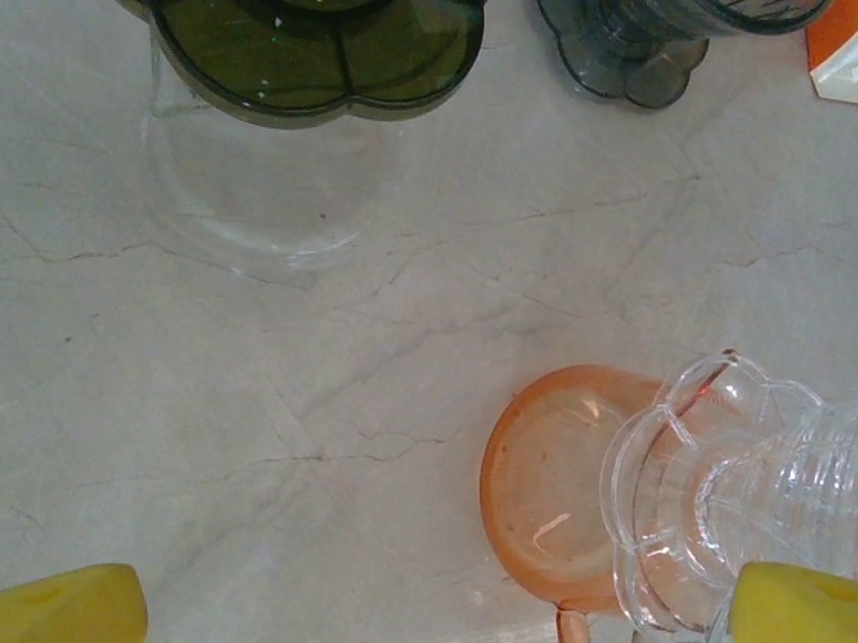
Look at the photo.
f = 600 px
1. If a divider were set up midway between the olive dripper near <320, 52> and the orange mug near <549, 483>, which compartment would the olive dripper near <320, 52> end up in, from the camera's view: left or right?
Left
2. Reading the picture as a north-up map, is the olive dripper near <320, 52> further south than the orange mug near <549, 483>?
No
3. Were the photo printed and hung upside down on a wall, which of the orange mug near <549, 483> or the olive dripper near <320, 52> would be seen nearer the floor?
The olive dripper
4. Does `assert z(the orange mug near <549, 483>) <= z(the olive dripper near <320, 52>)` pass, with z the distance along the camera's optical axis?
No
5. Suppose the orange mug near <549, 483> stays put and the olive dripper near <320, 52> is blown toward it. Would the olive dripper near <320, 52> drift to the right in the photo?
Yes
